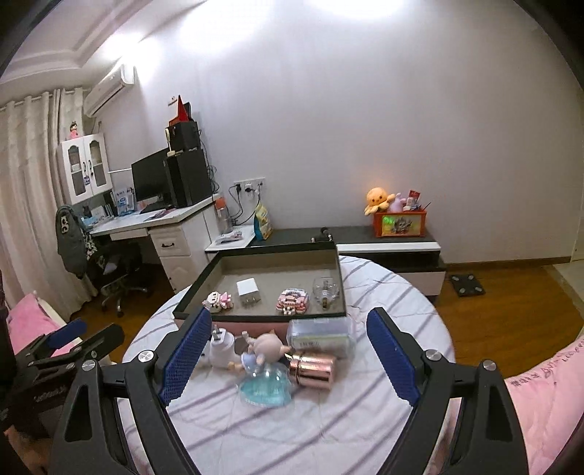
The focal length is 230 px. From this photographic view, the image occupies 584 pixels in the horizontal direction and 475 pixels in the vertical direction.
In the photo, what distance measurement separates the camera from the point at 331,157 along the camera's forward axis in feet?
4.480

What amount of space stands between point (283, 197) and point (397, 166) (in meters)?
0.825

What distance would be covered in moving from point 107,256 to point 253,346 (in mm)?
1951

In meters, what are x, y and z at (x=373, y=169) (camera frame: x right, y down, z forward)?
(0.561, -0.529, 1.332)

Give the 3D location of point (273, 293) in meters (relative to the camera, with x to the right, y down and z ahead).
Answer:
(-0.027, 0.085, 0.439)

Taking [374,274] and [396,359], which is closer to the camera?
[396,359]

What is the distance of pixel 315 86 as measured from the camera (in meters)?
1.168

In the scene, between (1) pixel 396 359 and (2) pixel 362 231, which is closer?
(1) pixel 396 359

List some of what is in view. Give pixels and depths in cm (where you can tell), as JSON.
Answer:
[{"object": "clear plastic case", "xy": [321, 336]}, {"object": "shiny rose-gold cylinder", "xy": [312, 371], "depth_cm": 23.5}]

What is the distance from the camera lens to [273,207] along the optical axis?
5.288ft

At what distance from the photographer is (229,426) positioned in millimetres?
200

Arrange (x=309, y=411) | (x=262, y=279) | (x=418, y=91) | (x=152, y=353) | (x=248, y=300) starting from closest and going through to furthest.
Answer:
(x=152, y=353) < (x=309, y=411) < (x=248, y=300) < (x=262, y=279) < (x=418, y=91)

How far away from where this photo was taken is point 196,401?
0.234 m

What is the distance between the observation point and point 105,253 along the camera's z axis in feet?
4.783

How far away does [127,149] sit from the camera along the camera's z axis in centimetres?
167.0

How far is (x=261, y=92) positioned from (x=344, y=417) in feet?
5.465

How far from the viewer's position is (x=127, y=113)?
4.887ft

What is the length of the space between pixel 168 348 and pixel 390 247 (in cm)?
126.2
